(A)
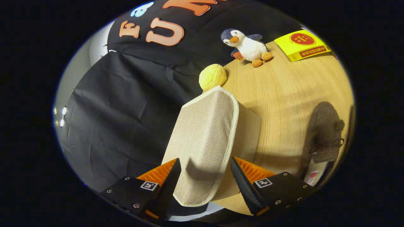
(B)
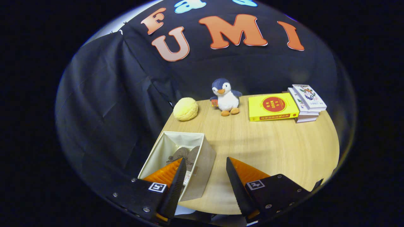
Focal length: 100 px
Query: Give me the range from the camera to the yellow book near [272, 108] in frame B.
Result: It's roughly 43.3 cm from the lens.
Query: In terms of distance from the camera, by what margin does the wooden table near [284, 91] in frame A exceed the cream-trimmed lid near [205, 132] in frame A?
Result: Approximately 7.3 cm.
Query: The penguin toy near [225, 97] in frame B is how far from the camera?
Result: 52.8 cm, roughly.
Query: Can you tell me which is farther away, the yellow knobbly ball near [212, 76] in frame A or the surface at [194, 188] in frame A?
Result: The yellow knobbly ball near [212, 76] in frame A, by depth.
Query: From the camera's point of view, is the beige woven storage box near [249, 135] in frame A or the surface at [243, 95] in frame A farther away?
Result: That would be the surface at [243, 95] in frame A.
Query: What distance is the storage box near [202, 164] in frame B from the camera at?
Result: I'd estimate 28.5 cm.
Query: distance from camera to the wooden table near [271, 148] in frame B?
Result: 34.9 cm, roughly.
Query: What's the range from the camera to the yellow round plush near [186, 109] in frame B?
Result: Its depth is about 58.9 cm.
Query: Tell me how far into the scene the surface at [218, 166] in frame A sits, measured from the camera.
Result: Somewhere near 14.0 cm.
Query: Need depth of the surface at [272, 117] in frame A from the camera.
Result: Around 23.9 cm.
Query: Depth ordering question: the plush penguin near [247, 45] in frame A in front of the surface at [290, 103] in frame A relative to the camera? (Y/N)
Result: N
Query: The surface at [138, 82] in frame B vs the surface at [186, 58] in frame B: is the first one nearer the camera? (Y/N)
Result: N
